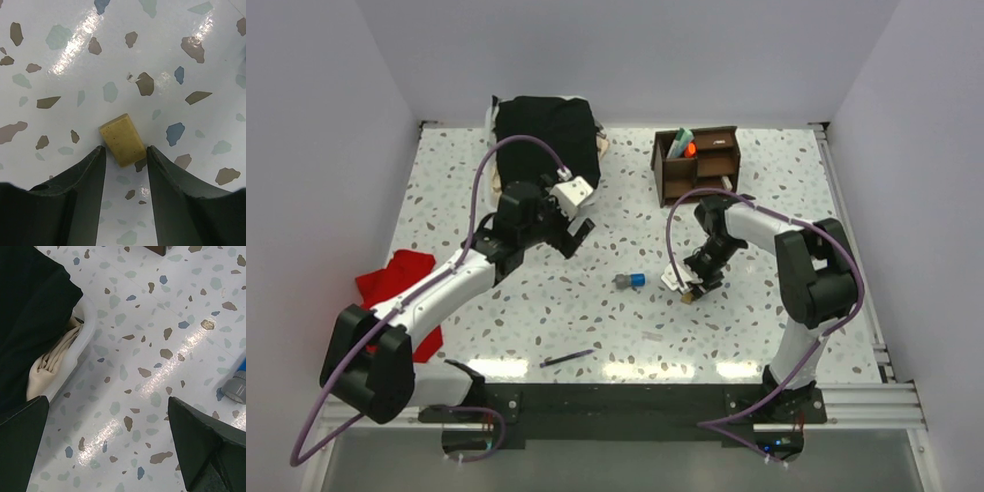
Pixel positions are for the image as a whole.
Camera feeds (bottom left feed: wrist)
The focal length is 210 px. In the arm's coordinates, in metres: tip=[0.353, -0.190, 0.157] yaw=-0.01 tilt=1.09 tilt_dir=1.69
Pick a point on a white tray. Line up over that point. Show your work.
White tray: pixel (84, 329)
Spot straight below the gripper: (136, 408)
Offset right in the image: about -0.037 m
Offset up in the image: about 0.077 m
Image right, in the arm's axes = (cos(yaw), sin(yaw)) = (cos(-0.01), sin(-0.01)) = (1.000, -0.010)
Image up, in the arm's axes = (-sin(yaw), cos(yaw)) = (0.010, 1.000)
Move = offset right * image right + offset up * image up = -0.037 * (1.000, -0.010) + 0.077 * (0.010, 1.000) = (-0.036, 0.077) m
Target = tip + move = (0.353, -0.190) + (-0.036, 0.077) = (0.317, -0.113) m
Length of the move = sqrt((-0.036)^2 + 0.077^2) = 0.085 m
Lined up already (within 0.02 m)? 0.085 >= 0.02, so no
